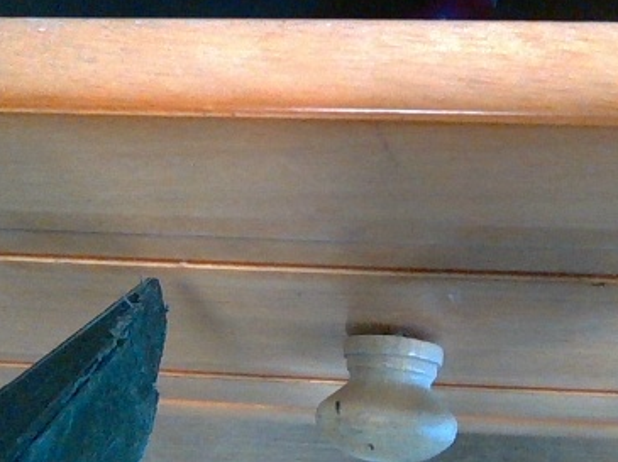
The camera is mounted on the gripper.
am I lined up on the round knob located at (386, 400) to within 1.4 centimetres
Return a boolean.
False
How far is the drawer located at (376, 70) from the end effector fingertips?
Around 45 millimetres to the drawer located at (376, 70).
